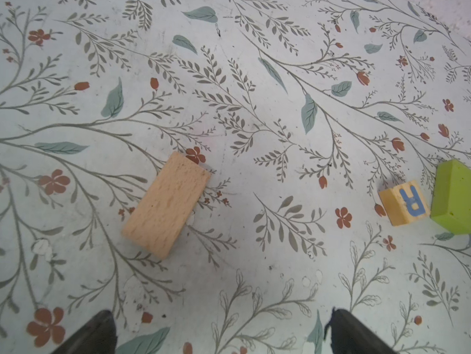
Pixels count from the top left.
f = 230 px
Question: Can you tell me how I should move the hand, sideways, vertically and forward or back, to get to the tan block at (153, 227)?
(a) right 0.041 meters, up 0.010 meters, forward 0.052 meters (b) left 0.041 meters, up 0.010 meters, forward 0.052 meters
Answer: b

Question: How far laterally do the gripper fingers have to travel to be aligned with the lime-green block at (456, 180)?
(a) right 0.217 meters (b) left 0.217 meters
Answer: a

Question: Suppose you drive the end effector forward by 0.092 meters. Would you still come up short of the lime-green block at (456, 180)?
(a) No (b) Yes
Answer: b

